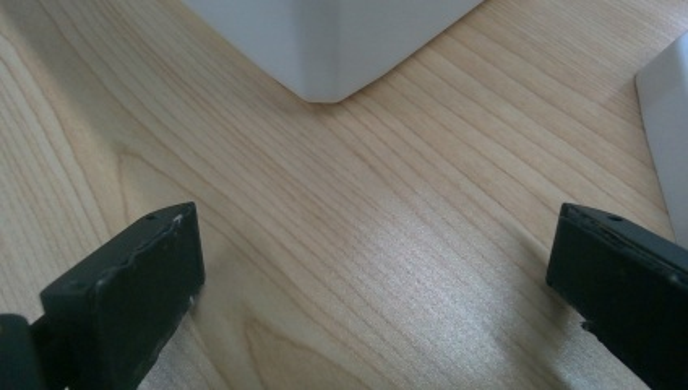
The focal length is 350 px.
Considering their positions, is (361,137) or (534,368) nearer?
(534,368)

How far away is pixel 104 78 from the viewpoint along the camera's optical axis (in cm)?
13.0

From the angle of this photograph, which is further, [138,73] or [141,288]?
[138,73]

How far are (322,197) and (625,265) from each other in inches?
2.91

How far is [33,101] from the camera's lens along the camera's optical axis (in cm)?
12.6

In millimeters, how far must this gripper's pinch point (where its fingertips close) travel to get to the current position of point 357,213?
8

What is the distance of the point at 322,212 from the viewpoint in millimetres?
106

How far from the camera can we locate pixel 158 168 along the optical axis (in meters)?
0.113

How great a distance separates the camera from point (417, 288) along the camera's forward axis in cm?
9.6

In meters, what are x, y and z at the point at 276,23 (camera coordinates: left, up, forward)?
(0.017, 0.044, 0.089)

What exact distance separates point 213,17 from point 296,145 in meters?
0.053

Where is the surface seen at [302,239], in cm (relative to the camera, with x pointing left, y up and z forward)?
(1.2, -1.3, 10.2)

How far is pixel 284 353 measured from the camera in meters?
0.089

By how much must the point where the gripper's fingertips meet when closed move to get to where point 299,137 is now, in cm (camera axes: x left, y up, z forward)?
(2.4, 2.6, 0.6)

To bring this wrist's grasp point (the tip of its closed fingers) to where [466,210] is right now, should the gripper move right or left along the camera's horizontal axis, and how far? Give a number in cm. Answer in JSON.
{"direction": "right", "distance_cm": 2.8}

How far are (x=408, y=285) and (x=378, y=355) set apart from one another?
19 mm

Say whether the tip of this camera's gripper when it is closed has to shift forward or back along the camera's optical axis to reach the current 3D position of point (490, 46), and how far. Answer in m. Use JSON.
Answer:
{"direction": "forward", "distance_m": 0.024}

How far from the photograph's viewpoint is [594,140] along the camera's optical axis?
0.117 metres

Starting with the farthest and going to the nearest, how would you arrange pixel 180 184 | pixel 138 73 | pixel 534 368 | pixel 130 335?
pixel 138 73 > pixel 180 184 > pixel 534 368 > pixel 130 335

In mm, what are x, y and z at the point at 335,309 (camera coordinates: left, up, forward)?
(2, -30, 93)

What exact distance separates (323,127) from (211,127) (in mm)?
38

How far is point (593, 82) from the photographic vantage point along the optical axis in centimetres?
12.8

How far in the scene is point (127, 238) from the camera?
0.218 ft

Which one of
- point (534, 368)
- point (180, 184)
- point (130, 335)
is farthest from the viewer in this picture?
point (180, 184)

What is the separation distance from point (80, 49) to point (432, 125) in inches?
5.47

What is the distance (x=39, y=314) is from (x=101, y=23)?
117mm

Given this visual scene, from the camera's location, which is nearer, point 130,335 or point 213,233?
point 130,335
